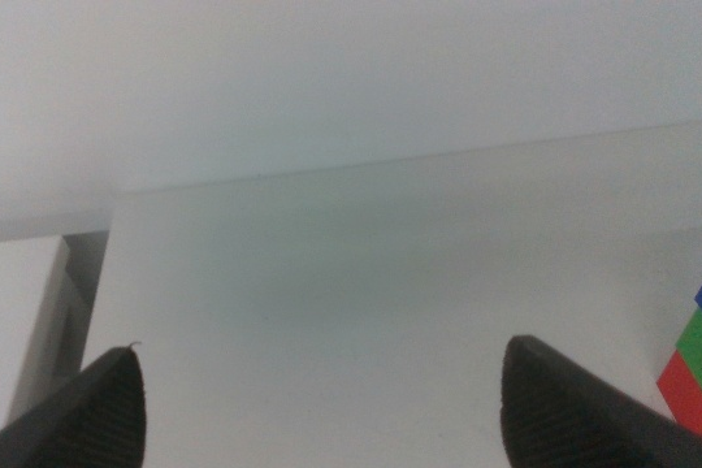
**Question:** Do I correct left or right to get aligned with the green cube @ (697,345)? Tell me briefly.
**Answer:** My answer: right.

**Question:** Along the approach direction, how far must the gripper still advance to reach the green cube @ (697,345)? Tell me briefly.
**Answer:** 0.255 m ahead.

